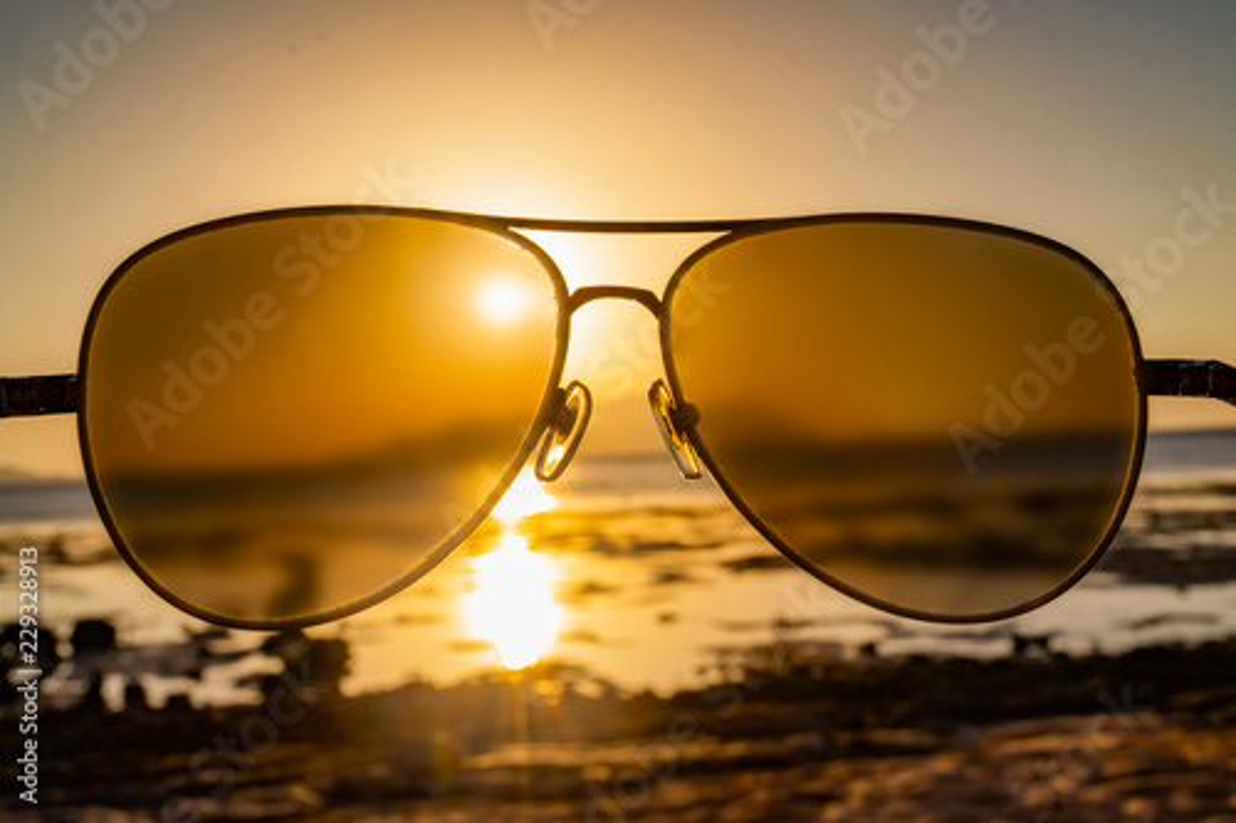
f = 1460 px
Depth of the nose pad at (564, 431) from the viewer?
187 mm
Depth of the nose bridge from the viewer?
190 mm
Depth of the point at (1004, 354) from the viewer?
188 mm
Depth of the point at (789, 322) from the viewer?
190 mm
